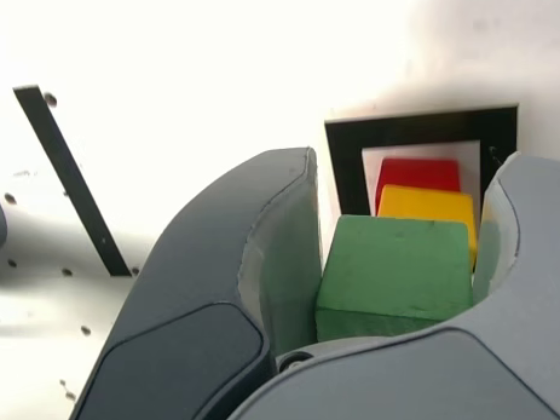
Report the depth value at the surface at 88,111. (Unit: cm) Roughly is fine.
29 cm
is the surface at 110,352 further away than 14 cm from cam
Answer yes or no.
no
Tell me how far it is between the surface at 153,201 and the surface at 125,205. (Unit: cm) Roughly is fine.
2 cm
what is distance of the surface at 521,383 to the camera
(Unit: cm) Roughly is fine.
5 cm
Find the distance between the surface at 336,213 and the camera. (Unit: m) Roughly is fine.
0.28 m
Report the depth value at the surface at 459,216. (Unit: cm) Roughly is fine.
20 cm
